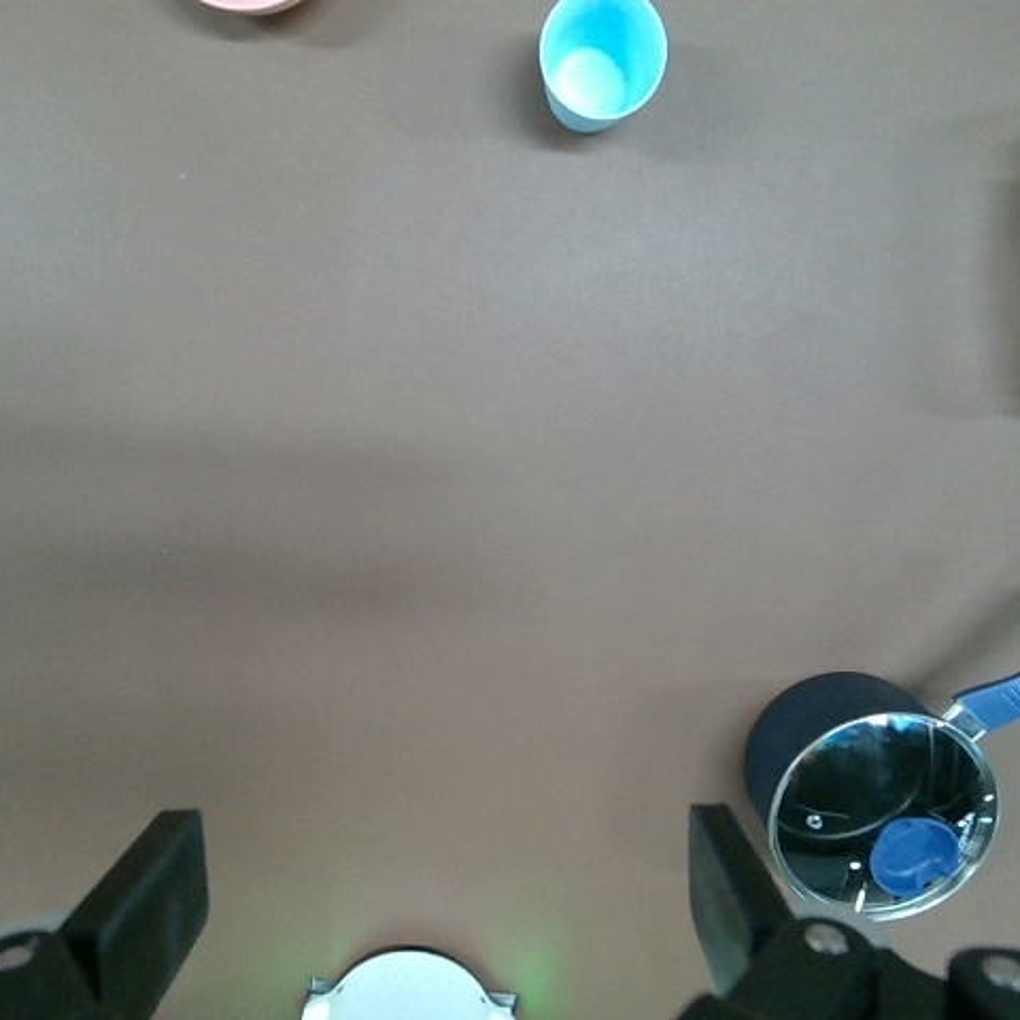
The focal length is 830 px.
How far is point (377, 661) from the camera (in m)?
0.662
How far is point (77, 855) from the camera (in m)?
0.703
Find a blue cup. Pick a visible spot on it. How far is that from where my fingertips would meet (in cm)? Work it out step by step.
Where the fingertips would meet: pixel (450, 812), depth ≈ 16.4 cm
Blue cup: pixel (606, 47), depth ≈ 55.5 cm
Ahead = object depth − fingertip depth = 55.5 − 16.4 = 39.1 cm
Right of the fingertips ≈ 8.0 cm
Down from the fingertips ≈ -37.6 cm
Total distance = √(ahead² + right² + down²) = √(39.1² + 8.0² + (-37.6)²) = 54.8 cm
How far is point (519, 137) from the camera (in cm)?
57.1
